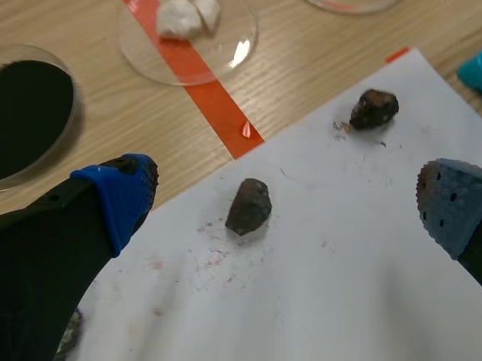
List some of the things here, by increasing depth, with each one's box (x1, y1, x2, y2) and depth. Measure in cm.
1. blue plastic object: [71, 154, 158, 257]; 9.5 cm
2. dark brown rock: [54, 309, 83, 361]; 13.9 cm
3. dark brown rock: [226, 178, 272, 236]; 14.9 cm
4. dark brown rock: [349, 90, 399, 130]; 17.0 cm

